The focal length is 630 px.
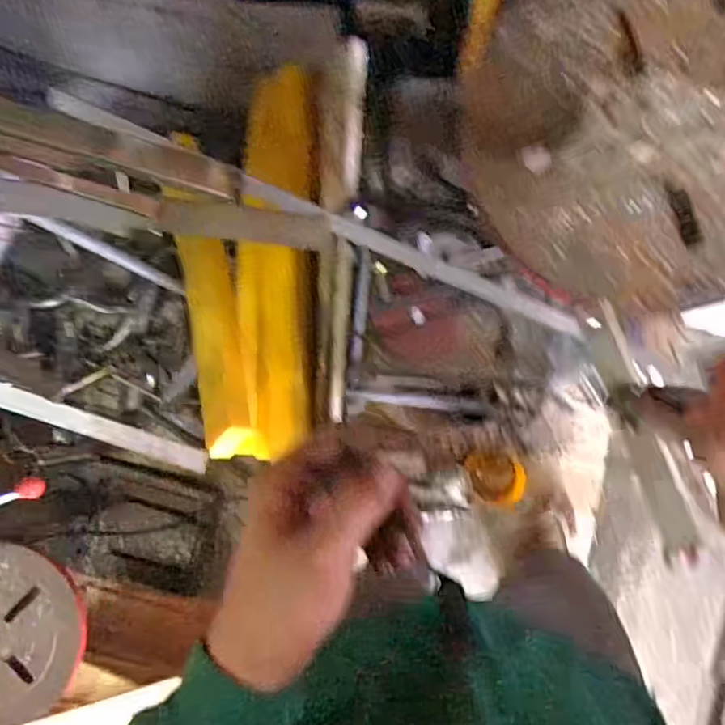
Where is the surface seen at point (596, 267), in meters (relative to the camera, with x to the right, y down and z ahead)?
(0.154, -0.063, 0.416)

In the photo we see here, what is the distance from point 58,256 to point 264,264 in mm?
619

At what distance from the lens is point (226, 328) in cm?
99.5

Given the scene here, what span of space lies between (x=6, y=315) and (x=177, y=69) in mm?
602

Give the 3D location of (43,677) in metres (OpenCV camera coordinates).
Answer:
(-0.444, 0.438, 0.879)

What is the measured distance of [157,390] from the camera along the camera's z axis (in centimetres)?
137.9

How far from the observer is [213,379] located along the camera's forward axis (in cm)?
101.9

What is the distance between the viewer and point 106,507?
1.347 m

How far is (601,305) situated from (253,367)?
66.4 cm

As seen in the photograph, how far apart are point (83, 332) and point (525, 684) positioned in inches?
48.85

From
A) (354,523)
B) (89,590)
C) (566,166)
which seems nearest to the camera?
(354,523)

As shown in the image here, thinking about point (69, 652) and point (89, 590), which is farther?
point (89, 590)

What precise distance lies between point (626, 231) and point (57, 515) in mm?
1227

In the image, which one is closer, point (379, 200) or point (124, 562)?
point (379, 200)

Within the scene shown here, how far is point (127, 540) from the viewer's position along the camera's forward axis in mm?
1363

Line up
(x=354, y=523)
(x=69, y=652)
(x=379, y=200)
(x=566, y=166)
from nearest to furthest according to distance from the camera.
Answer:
1. (x=354, y=523)
2. (x=566, y=166)
3. (x=379, y=200)
4. (x=69, y=652)

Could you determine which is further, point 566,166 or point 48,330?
point 48,330

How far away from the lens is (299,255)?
0.990 metres

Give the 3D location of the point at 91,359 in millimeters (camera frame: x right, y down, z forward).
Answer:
(-598, -6, 1397)

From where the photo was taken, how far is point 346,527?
0.935 ft

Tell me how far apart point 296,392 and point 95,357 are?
63.5 centimetres

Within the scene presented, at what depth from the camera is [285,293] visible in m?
0.993

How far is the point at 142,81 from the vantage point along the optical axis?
1274 mm
